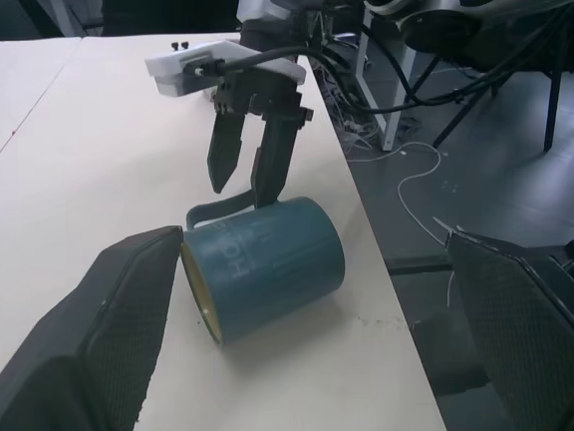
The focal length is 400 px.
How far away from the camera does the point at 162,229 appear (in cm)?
9.5

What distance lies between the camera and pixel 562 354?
6.2cm

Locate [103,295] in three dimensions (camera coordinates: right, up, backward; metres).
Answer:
(-0.031, -0.013, -0.065)

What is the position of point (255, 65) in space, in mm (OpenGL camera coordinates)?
(-21, 98, -257)

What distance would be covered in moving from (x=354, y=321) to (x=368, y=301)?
0.072 ft

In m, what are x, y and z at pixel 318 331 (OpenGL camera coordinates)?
(0.022, -0.083, -0.280)

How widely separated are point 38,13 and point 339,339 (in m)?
1.109

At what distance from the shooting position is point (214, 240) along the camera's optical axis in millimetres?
248

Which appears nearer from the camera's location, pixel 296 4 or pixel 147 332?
pixel 147 332

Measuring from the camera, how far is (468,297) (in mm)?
90

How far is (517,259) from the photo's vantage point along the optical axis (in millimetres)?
74

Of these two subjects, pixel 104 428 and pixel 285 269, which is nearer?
pixel 104 428

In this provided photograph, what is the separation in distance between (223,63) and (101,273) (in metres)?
0.200

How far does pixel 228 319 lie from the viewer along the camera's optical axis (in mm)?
233

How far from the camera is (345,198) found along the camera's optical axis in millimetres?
387

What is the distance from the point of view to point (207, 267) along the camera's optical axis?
23.5 centimetres

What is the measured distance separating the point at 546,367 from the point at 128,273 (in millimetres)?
74

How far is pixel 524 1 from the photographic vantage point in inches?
11.35

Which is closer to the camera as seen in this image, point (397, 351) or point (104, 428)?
point (104, 428)

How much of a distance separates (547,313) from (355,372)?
212 mm
